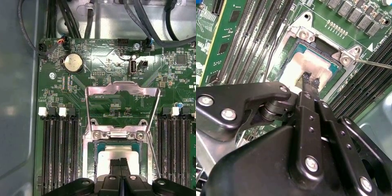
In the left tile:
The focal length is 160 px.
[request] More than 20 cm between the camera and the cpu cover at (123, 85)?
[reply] Nope
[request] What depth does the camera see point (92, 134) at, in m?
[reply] 0.173 m.
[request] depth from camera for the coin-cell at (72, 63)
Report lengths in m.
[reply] Maybe 0.180 m.
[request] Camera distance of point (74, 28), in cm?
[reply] About 20.1 cm.
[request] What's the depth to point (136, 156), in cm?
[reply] It's 16.6 cm away.
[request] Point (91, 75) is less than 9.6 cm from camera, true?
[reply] Nope
